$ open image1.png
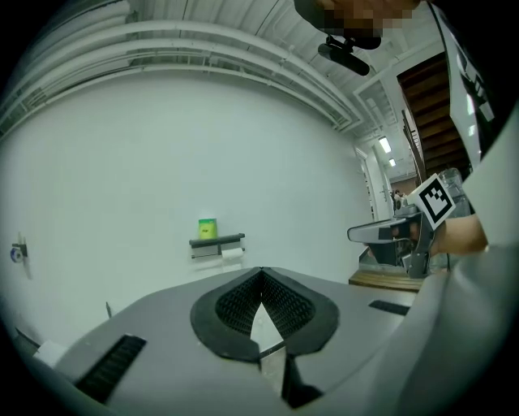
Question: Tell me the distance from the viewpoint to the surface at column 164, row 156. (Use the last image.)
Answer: 61.9 cm

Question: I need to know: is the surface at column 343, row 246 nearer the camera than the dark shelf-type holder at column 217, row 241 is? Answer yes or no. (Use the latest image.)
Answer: No

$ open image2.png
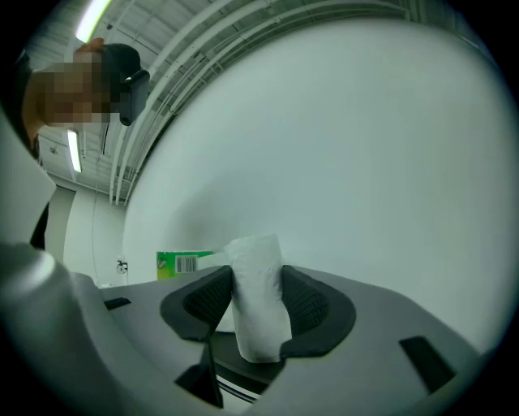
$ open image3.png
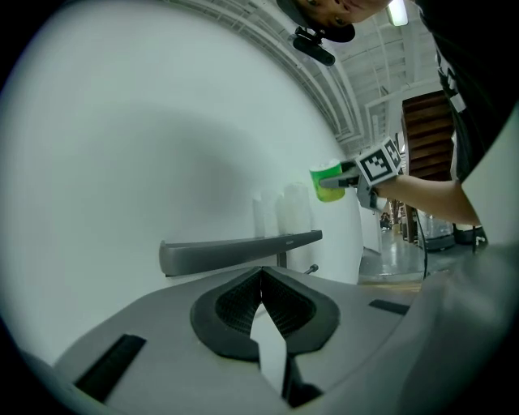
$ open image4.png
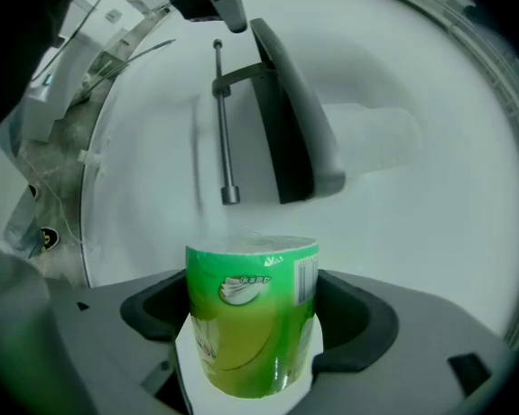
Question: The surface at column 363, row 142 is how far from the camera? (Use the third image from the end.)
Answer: 12.6 cm

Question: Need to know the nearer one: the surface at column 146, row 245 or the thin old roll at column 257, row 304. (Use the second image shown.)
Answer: The thin old roll at column 257, row 304

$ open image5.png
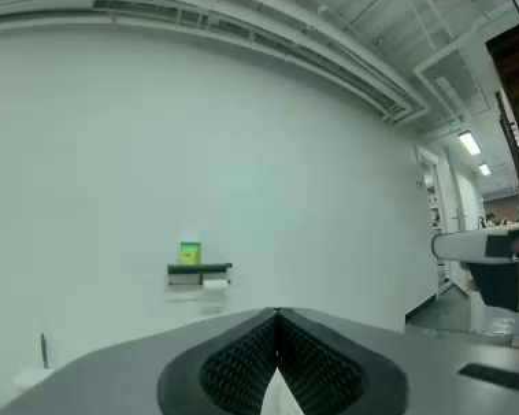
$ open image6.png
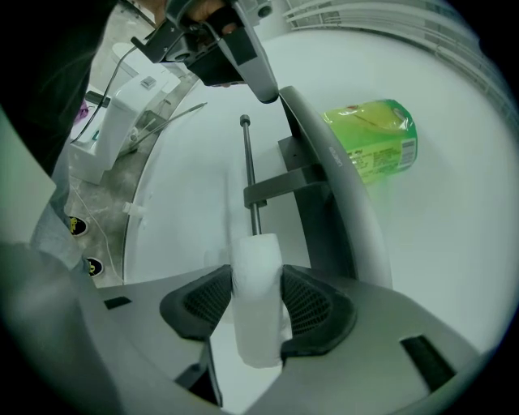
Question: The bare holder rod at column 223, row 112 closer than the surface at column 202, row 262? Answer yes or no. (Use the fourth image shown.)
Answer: No

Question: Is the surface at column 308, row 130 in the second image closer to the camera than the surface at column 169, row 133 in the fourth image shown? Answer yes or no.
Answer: Yes

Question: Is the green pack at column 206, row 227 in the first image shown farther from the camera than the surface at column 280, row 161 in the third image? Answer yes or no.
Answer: Yes

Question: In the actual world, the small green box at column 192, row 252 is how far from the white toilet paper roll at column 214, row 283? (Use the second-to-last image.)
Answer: 17.9 cm

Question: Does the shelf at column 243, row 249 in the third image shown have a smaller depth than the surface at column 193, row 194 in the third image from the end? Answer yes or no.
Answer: Yes

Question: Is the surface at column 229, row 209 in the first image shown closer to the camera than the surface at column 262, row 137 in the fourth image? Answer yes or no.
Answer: No

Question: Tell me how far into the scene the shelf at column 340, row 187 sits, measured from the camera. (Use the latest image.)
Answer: 6.8 cm

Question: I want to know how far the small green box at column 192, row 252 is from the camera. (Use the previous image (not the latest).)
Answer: 92.4 cm

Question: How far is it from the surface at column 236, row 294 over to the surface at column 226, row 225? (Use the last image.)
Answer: 14.3 cm

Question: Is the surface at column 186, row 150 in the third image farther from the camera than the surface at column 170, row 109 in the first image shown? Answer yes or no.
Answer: No

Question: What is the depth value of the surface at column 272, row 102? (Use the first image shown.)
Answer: 117.2 cm

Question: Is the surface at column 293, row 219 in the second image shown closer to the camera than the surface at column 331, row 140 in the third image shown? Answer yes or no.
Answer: Yes

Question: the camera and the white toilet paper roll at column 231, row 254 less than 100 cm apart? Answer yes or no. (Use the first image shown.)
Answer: Yes

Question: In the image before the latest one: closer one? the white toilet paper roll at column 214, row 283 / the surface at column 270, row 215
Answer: The white toilet paper roll at column 214, row 283

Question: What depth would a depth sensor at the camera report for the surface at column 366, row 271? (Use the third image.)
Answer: 141.8 cm

